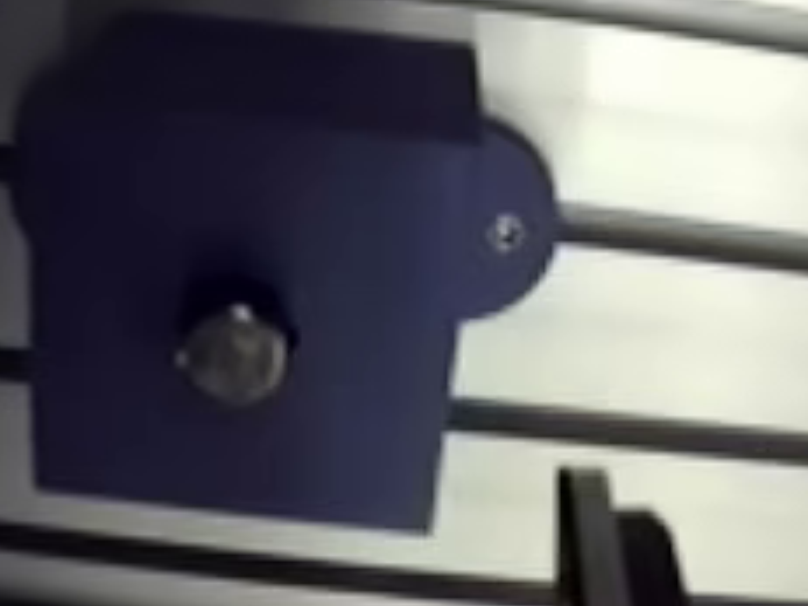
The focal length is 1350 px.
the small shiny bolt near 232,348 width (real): 17 millimetres
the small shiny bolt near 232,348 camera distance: 216 millimetres
